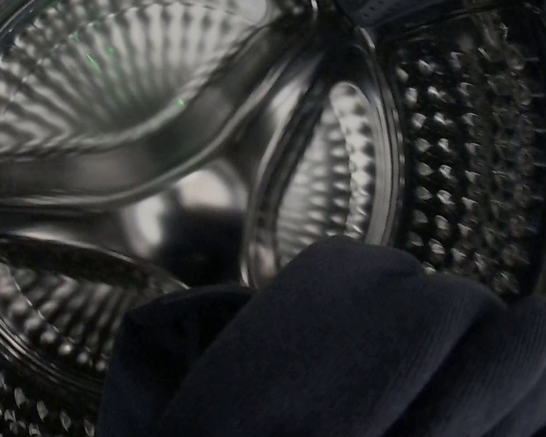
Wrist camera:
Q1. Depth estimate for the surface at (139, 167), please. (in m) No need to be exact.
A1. about 0.14m

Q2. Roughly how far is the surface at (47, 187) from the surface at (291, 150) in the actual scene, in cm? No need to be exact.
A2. about 19cm

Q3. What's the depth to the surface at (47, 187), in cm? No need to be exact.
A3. about 12cm

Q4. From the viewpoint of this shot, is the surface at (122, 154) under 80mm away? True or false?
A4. false

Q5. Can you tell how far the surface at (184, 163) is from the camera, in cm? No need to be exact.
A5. about 15cm

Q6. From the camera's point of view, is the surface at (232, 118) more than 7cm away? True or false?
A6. true

